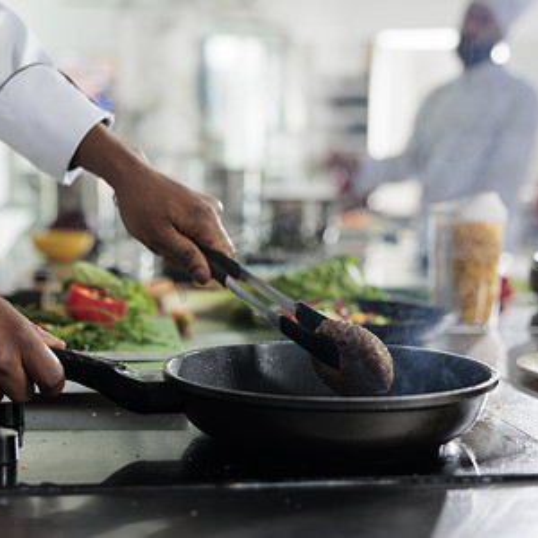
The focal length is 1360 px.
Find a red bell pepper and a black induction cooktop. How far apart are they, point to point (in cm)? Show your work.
Red bell pepper: at (94, 305), depth ≈ 170.4 cm
Black induction cooktop: at (207, 463), depth ≈ 107.5 cm
Gap in the image plane ≈ 17.6 cm
Depth gap = 170.4 - 107.5 = 62.9 cm
Distance = √(gap in the image plane² + depth gap²) = √(17.6² + 62.9²) = 65.3 cm
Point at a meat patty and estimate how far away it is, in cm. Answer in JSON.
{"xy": [355, 361], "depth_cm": 113.9}
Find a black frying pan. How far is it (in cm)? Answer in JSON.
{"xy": [300, 399], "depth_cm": 101.4}
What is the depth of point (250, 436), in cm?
105.0
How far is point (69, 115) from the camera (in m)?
1.43
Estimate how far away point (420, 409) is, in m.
1.03
